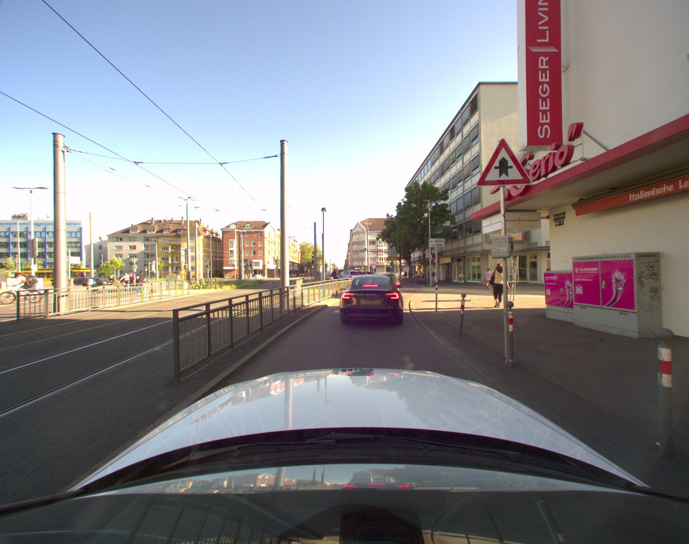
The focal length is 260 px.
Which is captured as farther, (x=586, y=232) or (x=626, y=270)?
(x=586, y=232)

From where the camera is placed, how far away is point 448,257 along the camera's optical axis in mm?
30101

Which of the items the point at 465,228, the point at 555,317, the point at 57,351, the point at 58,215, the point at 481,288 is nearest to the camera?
the point at 57,351

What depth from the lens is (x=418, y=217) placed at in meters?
28.3

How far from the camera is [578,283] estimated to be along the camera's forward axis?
6.44m

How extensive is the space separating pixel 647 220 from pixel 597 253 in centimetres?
123

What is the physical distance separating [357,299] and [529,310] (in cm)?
644

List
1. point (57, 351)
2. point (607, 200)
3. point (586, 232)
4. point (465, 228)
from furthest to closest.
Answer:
1. point (465, 228)
2. point (586, 232)
3. point (607, 200)
4. point (57, 351)

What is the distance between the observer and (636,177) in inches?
211

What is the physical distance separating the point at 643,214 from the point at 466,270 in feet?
80.1

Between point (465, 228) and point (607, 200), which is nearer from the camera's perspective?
point (607, 200)

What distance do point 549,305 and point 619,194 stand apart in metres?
3.39

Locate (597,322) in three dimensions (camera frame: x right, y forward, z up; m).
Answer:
(5.75, 5.99, -1.18)

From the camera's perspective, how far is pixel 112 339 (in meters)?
5.76

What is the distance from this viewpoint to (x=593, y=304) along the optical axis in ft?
19.9

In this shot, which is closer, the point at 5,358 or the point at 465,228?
the point at 5,358

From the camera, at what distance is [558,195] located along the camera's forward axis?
6653 millimetres

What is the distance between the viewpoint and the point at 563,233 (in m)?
7.47

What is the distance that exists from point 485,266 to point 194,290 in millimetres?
26449

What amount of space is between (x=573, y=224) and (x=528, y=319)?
9.44 ft

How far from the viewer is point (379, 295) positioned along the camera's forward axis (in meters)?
6.95

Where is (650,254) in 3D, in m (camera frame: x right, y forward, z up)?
(6.12, 5.24, 0.32)

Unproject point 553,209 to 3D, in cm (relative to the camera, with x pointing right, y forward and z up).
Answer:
(617, 778, 182)
